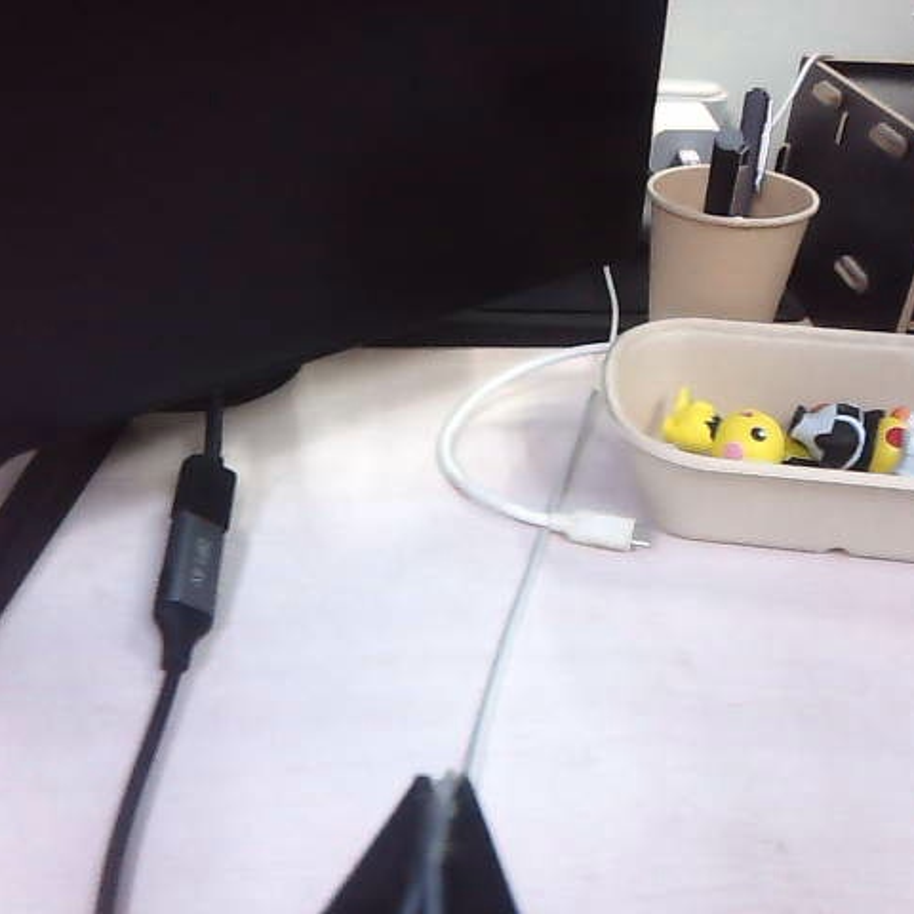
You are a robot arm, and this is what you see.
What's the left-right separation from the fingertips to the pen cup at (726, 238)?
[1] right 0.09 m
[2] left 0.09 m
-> [1] right 0.09 m
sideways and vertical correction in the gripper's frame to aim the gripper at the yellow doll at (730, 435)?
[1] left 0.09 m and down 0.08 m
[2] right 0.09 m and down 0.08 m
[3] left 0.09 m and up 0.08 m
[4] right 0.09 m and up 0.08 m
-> [2] right 0.09 m and down 0.08 m
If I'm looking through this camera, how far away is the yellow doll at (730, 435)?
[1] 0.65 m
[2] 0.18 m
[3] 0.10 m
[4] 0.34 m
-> [4] 0.34 m
